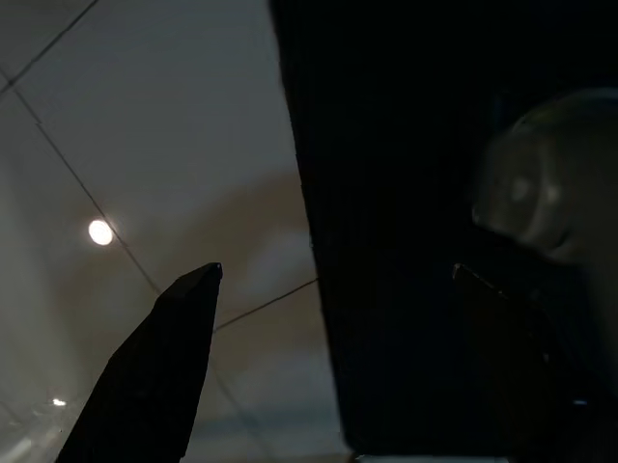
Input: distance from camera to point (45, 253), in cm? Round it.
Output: Looks like 79 centimeters.
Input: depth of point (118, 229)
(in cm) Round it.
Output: It's roughly 74 centimeters from the lens.
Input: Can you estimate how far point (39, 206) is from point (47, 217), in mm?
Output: Around 26 millimeters.
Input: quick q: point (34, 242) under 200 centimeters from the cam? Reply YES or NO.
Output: YES
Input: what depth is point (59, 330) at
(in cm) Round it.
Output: Somewhere near 82 centimeters.
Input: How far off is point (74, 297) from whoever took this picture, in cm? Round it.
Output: About 79 centimeters from the camera.
